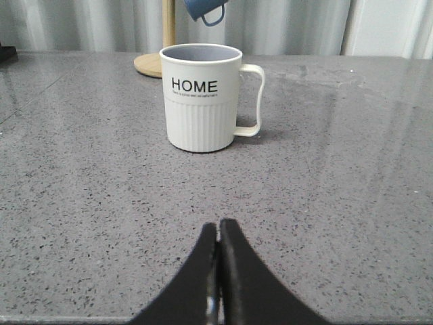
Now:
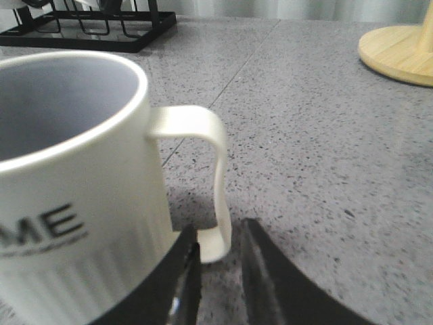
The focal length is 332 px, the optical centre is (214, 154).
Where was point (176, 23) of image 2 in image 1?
[16, 54]
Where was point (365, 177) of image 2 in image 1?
[120, 108]
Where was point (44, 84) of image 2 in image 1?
out of view
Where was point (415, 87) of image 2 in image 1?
[159, 79]
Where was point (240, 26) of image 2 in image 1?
[66, 55]
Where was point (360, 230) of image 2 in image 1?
[111, 122]
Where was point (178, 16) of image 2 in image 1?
[18, 50]
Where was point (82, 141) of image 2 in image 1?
moved
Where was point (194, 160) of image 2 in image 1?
[31, 111]
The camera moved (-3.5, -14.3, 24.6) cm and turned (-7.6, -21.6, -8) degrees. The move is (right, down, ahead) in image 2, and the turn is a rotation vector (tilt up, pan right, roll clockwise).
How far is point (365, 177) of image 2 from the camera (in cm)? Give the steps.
In image 1: (120, 108)
Lens distortion: small
With the camera's turn undone = (120, 108) rotated by (7.6, 21.6, 8) degrees = (257, 60)
Parallax in y = 60 - 177 = -117 px
Pixels from centre = 60 - 154 = -94 px
Depth = (focal length · move down - pixels from centre · move ahead) / parallax = (332 · (-14.3) - (-94) · 24.6) / (-117) = (-4747.6 - (-2312.4)) / (-117) = -2435.2 / (-117) = 20.8 cm
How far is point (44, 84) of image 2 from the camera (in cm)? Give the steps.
In image 1: out of view, so can't triangulate
Depth by eye ≈ 13.0 cm
